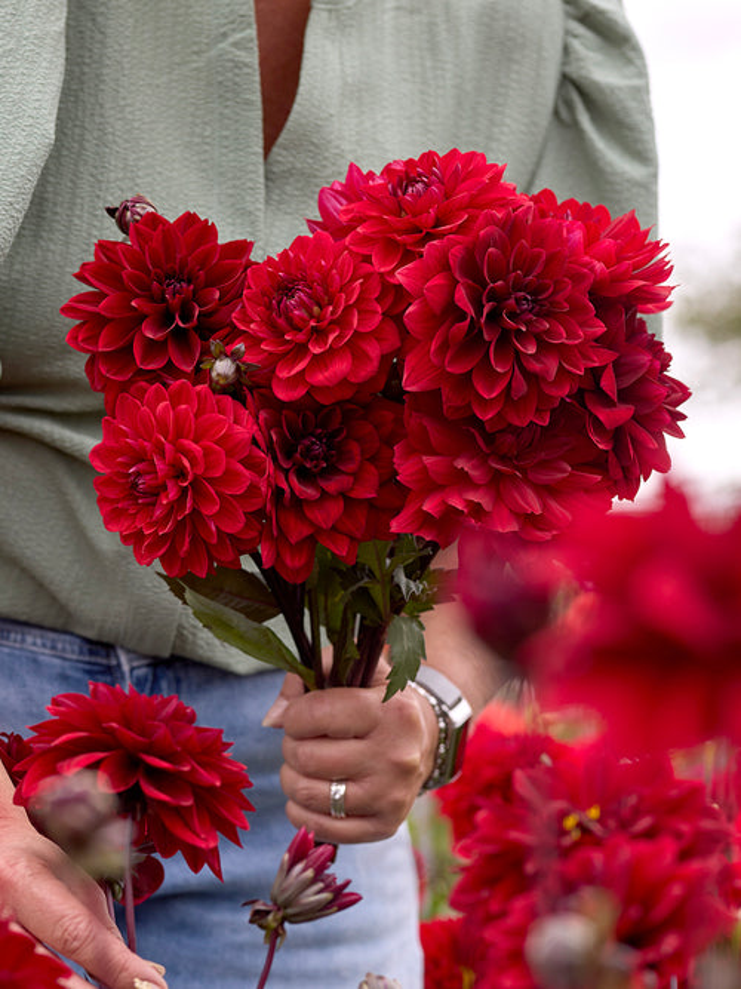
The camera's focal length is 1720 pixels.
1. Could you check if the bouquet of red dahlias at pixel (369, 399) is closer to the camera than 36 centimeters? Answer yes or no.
No
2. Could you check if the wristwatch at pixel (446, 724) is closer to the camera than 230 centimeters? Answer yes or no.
Yes
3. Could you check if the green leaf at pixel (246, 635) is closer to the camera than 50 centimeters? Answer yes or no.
No
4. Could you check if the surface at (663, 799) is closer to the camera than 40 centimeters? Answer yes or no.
No
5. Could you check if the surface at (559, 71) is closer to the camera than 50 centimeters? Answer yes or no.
No
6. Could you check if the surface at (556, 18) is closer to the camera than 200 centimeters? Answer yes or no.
Yes
